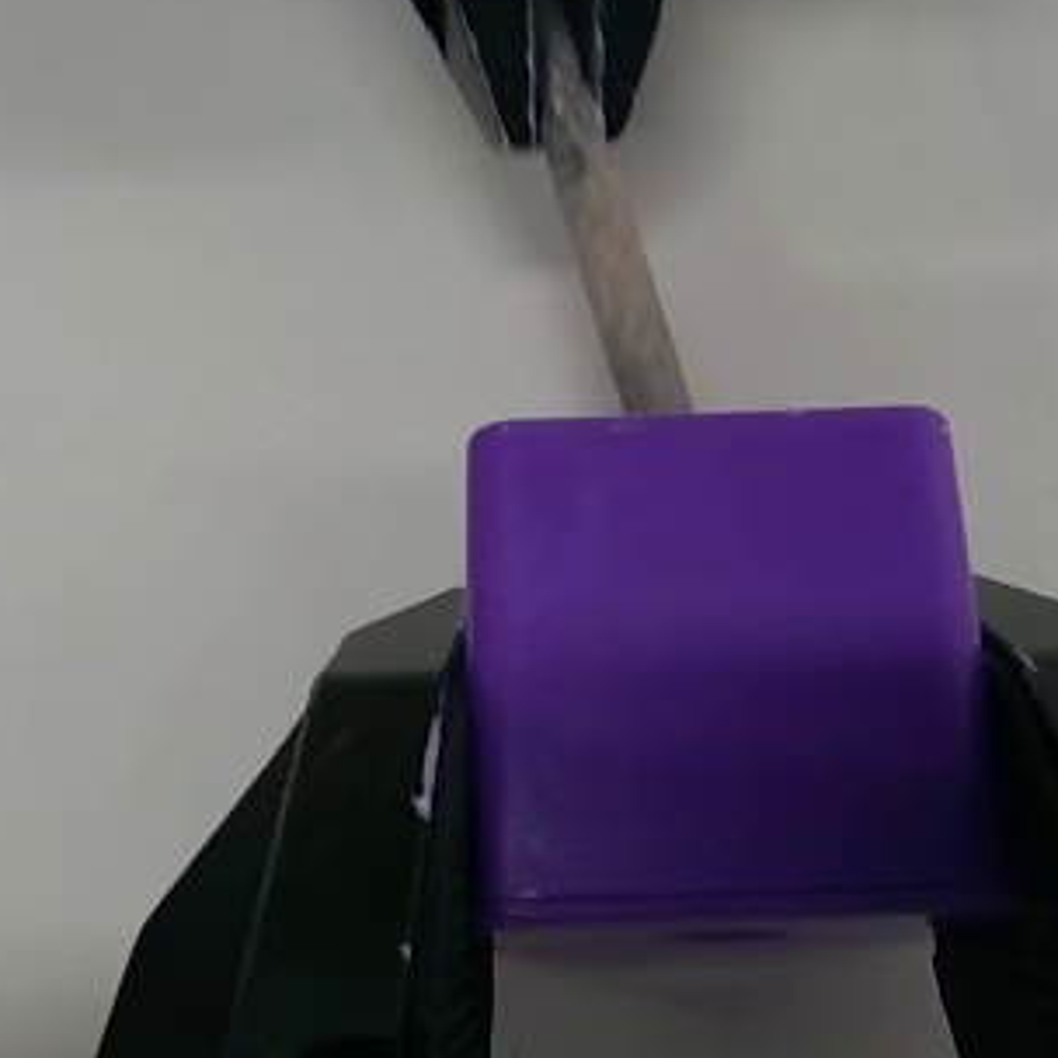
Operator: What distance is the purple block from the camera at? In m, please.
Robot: 0.075 m
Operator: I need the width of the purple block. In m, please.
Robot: 0.028 m
